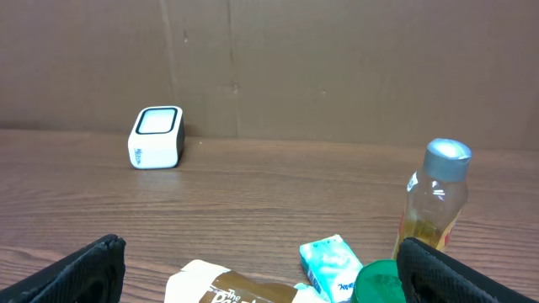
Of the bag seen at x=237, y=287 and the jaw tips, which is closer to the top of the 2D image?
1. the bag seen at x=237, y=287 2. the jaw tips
2. the jaw tips
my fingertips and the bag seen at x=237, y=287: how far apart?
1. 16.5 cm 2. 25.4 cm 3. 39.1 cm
1. 16.5 cm
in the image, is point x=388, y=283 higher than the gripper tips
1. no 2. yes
1. no
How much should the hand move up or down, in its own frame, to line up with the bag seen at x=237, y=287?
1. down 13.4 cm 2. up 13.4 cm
1. down 13.4 cm
